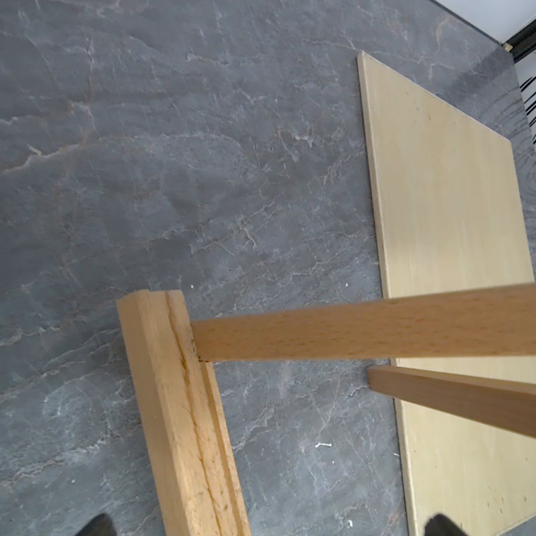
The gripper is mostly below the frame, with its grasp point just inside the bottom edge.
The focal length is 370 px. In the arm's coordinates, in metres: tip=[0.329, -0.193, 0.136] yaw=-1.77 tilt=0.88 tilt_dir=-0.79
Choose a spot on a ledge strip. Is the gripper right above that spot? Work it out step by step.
Ledge strip: pixel (193, 440)
Going straight down, the gripper lands at: (178, 482)
Error right in the image ≈ 0.006 m
Error up in the image ≈ 0.016 m
Image right, in the arm's axes = (cos(yaw), sin(yaw)) = (cos(-1.77), sin(-1.77)) = (-0.198, -0.980)
Image up, in the arm's axes = (-sin(yaw), cos(yaw)) = (0.980, -0.198)
Move = error right · image right + error up · image up = 0.006 · (-0.198, -0.980) + 0.016 · (0.980, -0.198) = (0.014, -0.009) m
Goal = tip + move = (0.329, -0.193) + (0.014, -0.009) = (0.343, -0.202) m
Distance to move = √(0.014² + (-0.009)²) = 0.017 m
Lined up (within 0.02 m)? 0.017 < 0.02, so yes
